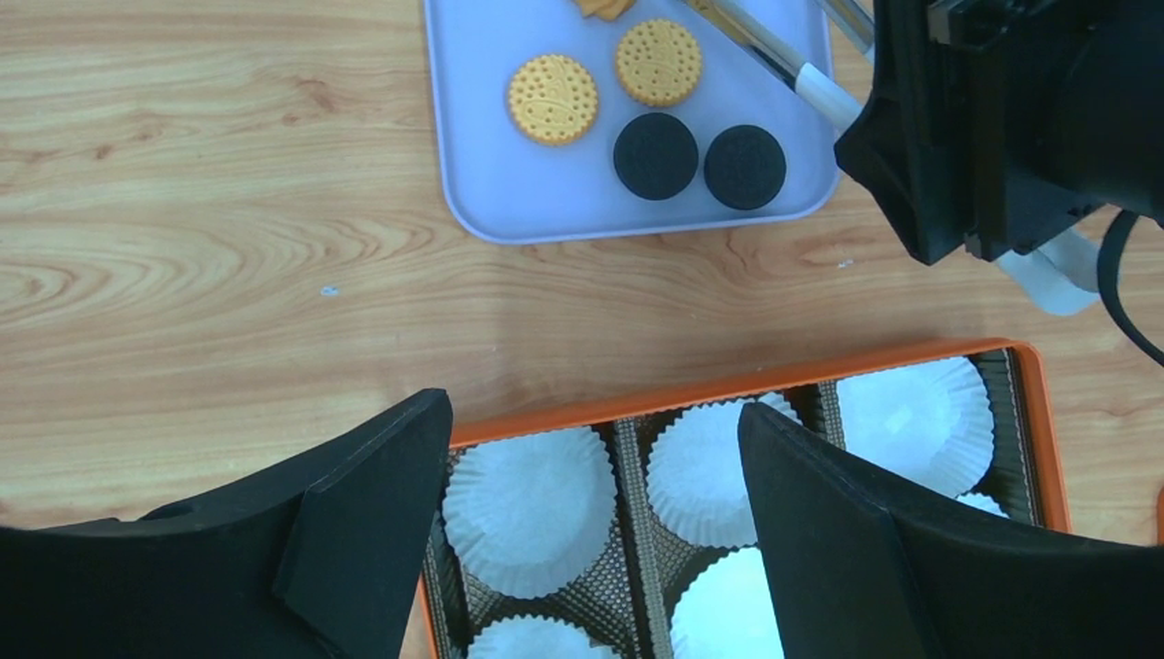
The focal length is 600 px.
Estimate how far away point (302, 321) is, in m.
0.315
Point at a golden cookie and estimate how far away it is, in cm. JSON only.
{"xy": [656, 58], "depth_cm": 32.3}
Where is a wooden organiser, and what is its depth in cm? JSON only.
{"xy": [619, 600], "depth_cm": 30.7}
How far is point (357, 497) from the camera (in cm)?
9.4
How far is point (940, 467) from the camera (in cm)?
33.6
